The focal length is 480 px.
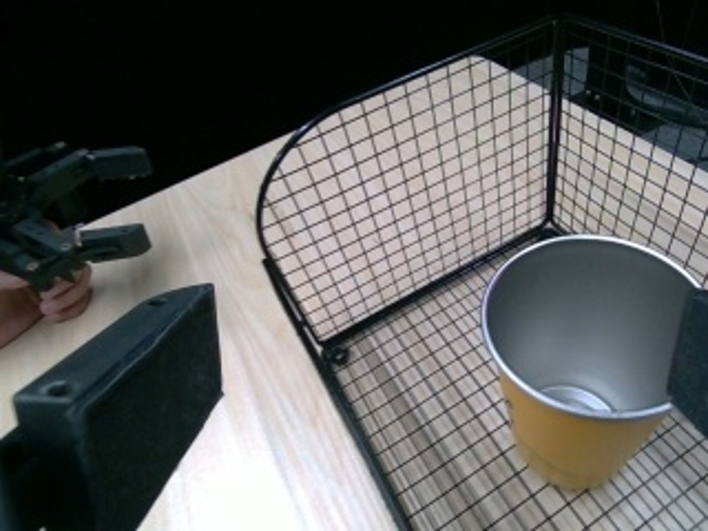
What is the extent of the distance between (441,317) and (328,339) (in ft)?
0.265

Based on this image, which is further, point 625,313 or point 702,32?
point 702,32

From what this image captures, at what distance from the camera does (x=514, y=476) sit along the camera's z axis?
25.3cm

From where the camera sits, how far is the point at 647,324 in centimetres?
21.4

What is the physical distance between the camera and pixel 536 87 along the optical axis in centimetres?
50.5

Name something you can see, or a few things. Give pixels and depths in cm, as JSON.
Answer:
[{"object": "cup", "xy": [578, 332], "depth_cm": 24.7}]

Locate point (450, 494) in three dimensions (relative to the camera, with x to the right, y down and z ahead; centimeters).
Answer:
(5.3, 12.5, 25.7)

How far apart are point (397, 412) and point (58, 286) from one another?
0.296 meters

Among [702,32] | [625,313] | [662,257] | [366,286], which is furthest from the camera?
[702,32]

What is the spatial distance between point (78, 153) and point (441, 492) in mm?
371

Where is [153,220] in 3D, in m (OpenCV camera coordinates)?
(-0.202, -0.046, 0.509)

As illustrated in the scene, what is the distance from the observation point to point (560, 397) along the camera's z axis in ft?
0.901

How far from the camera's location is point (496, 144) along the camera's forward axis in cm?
45.4

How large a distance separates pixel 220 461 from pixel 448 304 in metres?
0.182

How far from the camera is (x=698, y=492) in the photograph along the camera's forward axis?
224 mm

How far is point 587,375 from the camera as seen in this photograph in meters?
0.268

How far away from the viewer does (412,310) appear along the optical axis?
34.7 cm

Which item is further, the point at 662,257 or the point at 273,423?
the point at 273,423
